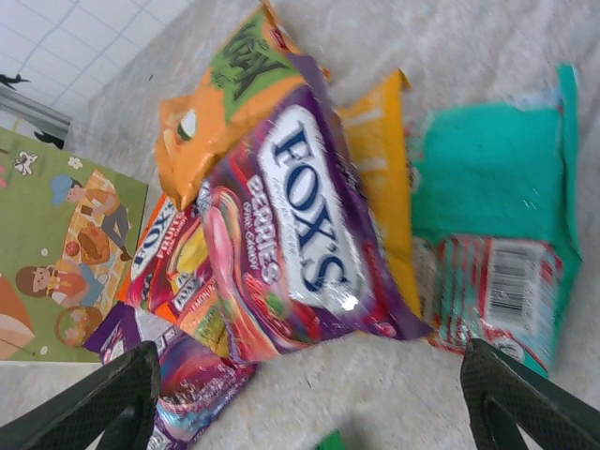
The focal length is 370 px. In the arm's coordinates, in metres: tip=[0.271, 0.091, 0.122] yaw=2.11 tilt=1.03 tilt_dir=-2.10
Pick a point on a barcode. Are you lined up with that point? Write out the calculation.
Barcode: pixel (513, 281)
Going straight down, the gripper lands at: (455, 368)
Gap right in the picture: about 0.037 m
Gap up in the picture: about 0.030 m
Picture right, in the arm's axes = (cos(yaw), sin(yaw)) = (cos(2.11), sin(2.11)) = (-0.513, 0.858)
Picture up, in the arm's axes = (-sin(yaw), cos(yaw)) = (-0.858, -0.513)
Move = gap right * picture right + gap up * picture up = 0.037 * (-0.513, 0.858) + 0.030 * (-0.858, -0.513) = (-0.045, 0.016) m
New position = tip + move = (0.271, 0.091) + (-0.045, 0.016) = (0.226, 0.107) m
Distance to move = sqrt((-0.045)^2 + 0.016^2) = 0.048 m
Lined up (within 0.02 m)? 0.048 >= 0.02, so no
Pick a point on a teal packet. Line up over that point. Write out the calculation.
Teal packet: pixel (497, 253)
Going straight down, the gripper lands at: (455, 368)
Gap right in the picture: about 0.034 m
Gap up in the picture: about 0.043 m
Picture right, in the arm's axes = (cos(yaw), sin(yaw)) = (cos(2.11), sin(2.11)) = (-0.513, 0.858)
Picture up, in the arm's axes = (-sin(yaw), cos(yaw)) = (-0.858, -0.513)
Move = gap right * picture right + gap up * picture up = 0.034 * (-0.513, 0.858) + 0.043 * (-0.858, -0.513) = (-0.054, 0.007) m
New position = tip + move = (0.271, 0.091) + (-0.054, 0.007) = (0.217, 0.098) m
Distance to move = sqrt((-0.054)^2 + 0.007^2) = 0.054 m
Lined up before the move (within 0.02 m)? 0.054 >= 0.02, so no
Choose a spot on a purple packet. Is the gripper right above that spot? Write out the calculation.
Purple packet: pixel (303, 277)
Going straight down, the gripper lands at: (455, 368)
Gap right in the picture: about -0.035 m
Gap up in the picture: about 0.035 m
Picture right, in the arm's axes = (cos(yaw), sin(yaw)) = (cos(2.11), sin(2.11)) = (-0.513, 0.858)
Picture up, in the arm's axes = (-sin(yaw), cos(yaw)) = (-0.858, -0.513)
Move = gap right * picture right + gap up * picture up = -0.035 * (-0.513, 0.858) + 0.035 * (-0.858, -0.513) = (-0.012, -0.048) m
New position = tip + move = (0.271, 0.091) + (-0.012, -0.048) = (0.259, 0.043) m
Distance to move = sqrt((-0.012)^2 + (-0.048)^2) = 0.049 m
Lined up (within 0.02 m)? 0.049 >= 0.02, so no
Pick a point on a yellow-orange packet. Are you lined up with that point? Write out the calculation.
Yellow-orange packet: pixel (371, 121)
Going straight down, the gripper lands at: (455, 368)
Gap right in the picture: about -0.005 m
Gap up in the picture: about 0.112 m
Picture right, in the arm's axes = (cos(yaw), sin(yaw)) = (cos(2.11), sin(2.11)) = (-0.513, 0.858)
Picture up, in the arm's axes = (-sin(yaw), cos(yaw)) = (-0.858, -0.513)
Move = gap right * picture right + gap up * picture up = -0.005 * (-0.513, 0.858) + 0.112 * (-0.858, -0.513) = (-0.094, -0.062) m
New position = tip + move = (0.271, 0.091) + (-0.094, -0.062) = (0.177, 0.029) m
Distance to move = sqrt((-0.094)^2 + (-0.062)^2) = 0.113 m
Lined up (within 0.02 m)? 0.113 >= 0.02, so no
